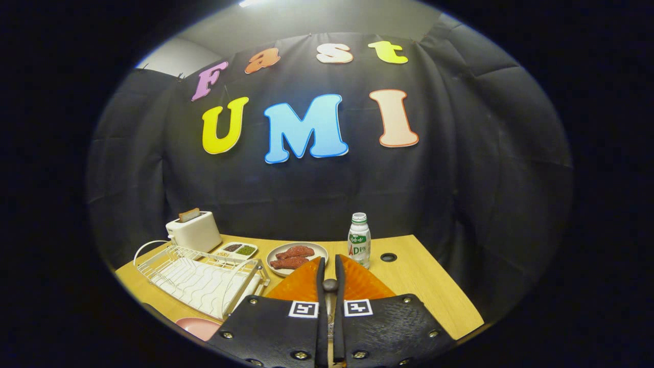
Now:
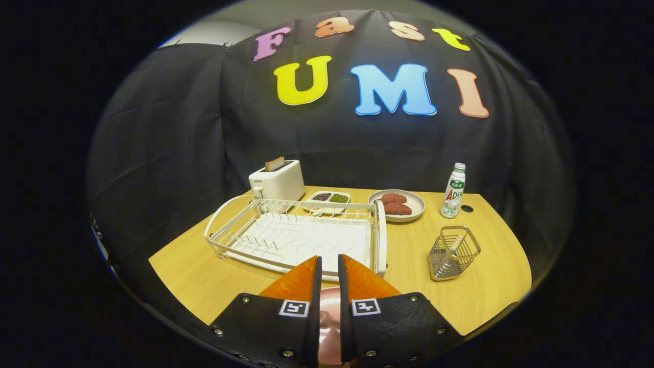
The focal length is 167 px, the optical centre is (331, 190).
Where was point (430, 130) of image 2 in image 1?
[343, 171]
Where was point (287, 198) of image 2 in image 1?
[195, 248]
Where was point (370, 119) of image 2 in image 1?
[279, 167]
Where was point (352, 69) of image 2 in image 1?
[266, 111]
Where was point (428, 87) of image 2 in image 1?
[340, 121]
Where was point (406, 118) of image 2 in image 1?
[316, 161]
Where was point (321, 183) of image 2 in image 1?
[239, 233]
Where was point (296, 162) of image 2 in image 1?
[208, 214]
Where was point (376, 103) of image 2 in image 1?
[284, 148]
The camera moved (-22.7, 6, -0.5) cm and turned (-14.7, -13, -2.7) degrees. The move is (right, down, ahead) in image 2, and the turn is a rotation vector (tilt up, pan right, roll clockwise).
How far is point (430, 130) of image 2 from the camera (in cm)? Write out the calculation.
Same point in image 1: (343, 171)
Lens distortion: too large to triangulate
Depth ~ 56.9 cm
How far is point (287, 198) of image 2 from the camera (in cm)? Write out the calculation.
Same point in image 1: (195, 248)
Lens distortion: too large to triangulate
Depth ~ 58.5 cm
